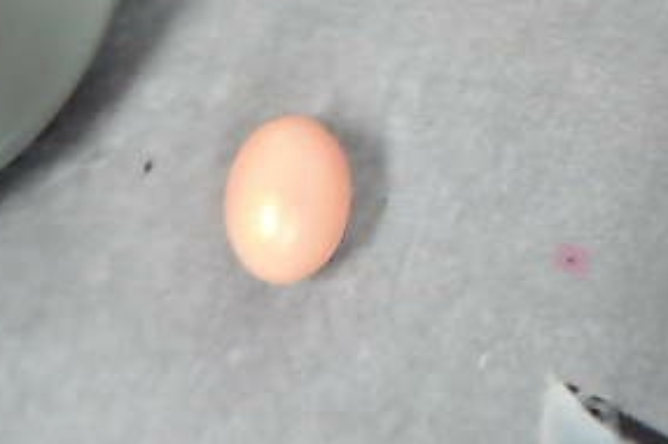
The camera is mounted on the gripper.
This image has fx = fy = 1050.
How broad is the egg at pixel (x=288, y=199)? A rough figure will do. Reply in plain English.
The egg at pixel (x=288, y=199) is approximately 43 millimetres in width.

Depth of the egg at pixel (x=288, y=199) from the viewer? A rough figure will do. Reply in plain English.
Seen from the camera, the egg at pixel (x=288, y=199) lies at a depth of 344 millimetres.

